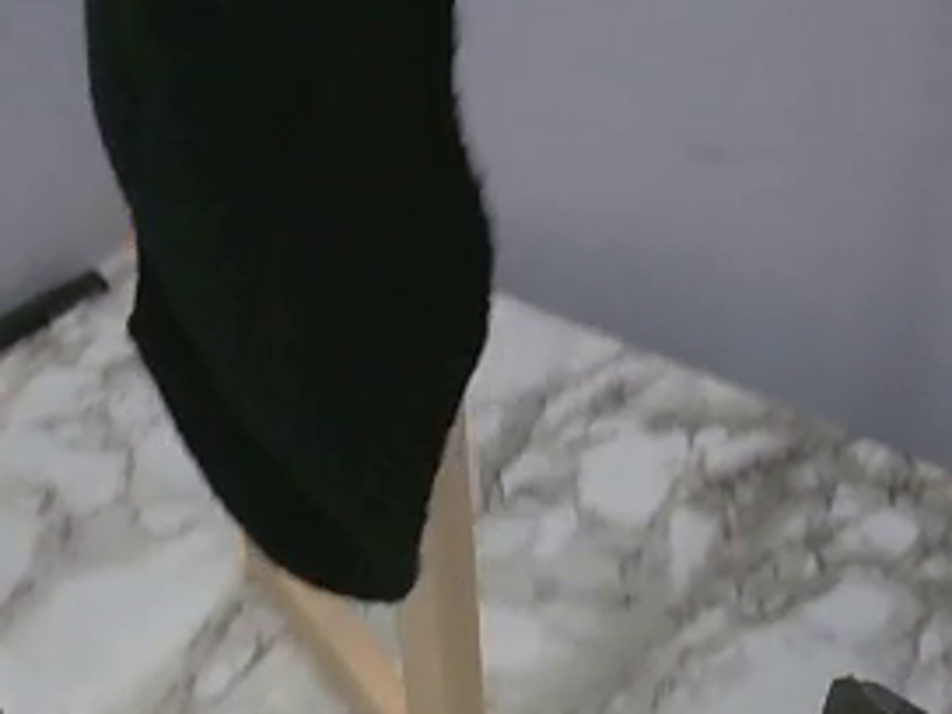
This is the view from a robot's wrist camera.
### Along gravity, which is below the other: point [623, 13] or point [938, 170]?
Point [938, 170]

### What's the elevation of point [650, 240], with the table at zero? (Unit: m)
0.028 meters

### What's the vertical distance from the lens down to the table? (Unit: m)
0.345 meters

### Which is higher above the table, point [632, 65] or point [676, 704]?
Point [632, 65]

